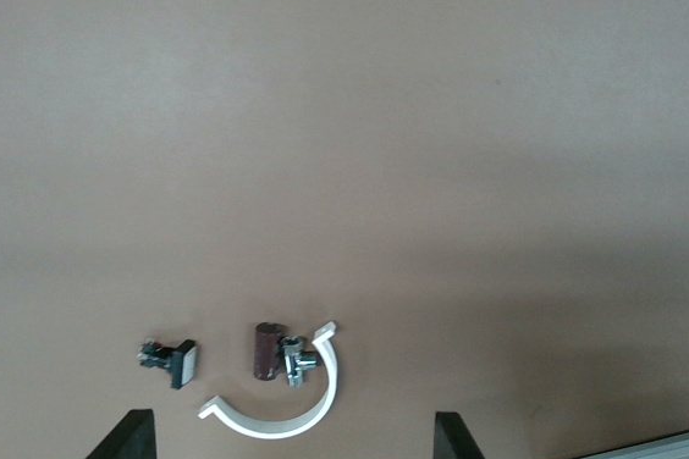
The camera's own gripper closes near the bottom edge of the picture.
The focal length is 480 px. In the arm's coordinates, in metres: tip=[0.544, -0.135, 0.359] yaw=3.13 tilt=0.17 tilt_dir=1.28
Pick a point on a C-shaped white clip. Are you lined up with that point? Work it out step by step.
C-shaped white clip: pixel (276, 429)
Going straight down, the gripper lands at: (330, 232)
Offset right in the picture ≈ -0.068 m
Offset up in the picture ≈ -0.242 m
Picture right, in the arm's axes = (cos(yaw), sin(yaw)) = (cos(3.13), sin(3.13)) = (-1.000, 0.012)
Picture up, in the arm's axes = (-sin(yaw), cos(yaw)) = (-0.012, -1.000)
Move = offset right × picture right + offset up × picture up = -0.068 × (-1.000, 0.012) + (-0.242) × (-0.012, -1.000) = (0.071, 0.241) m
Goal = tip + move = (0.544, -0.135) + (0.071, 0.241) = (0.615, 0.106) m
Distance to move = √(0.071² + 0.241²) = 0.251 m
Lined up (within 0.02 m)? 0.251 ≥ 0.02, so no
